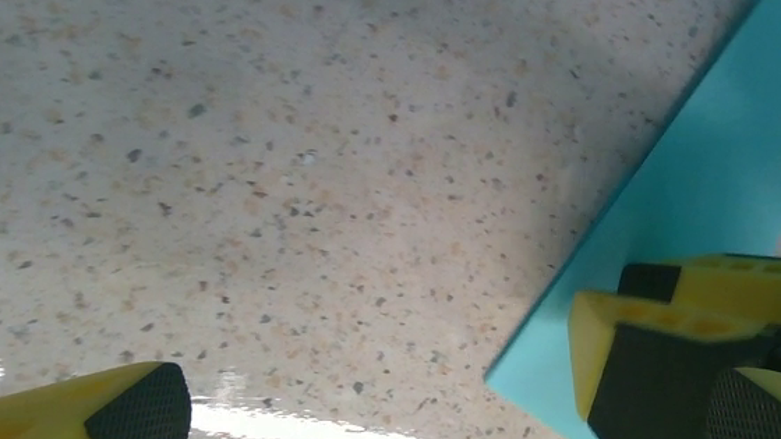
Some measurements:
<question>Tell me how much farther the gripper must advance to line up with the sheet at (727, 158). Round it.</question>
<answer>Close to 14 centimetres.</answer>
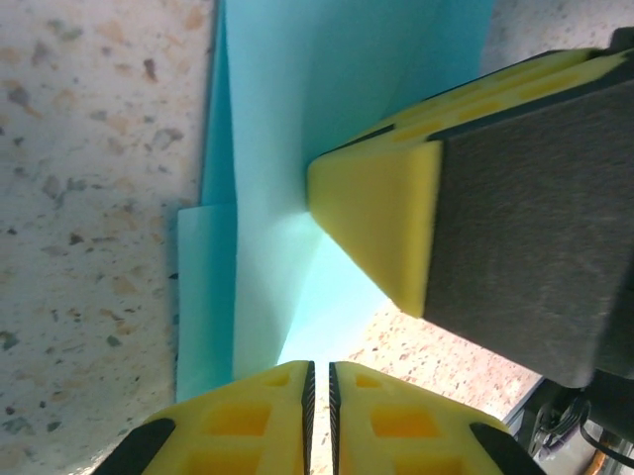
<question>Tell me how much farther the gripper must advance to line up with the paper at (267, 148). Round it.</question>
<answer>Close to 2 centimetres.</answer>
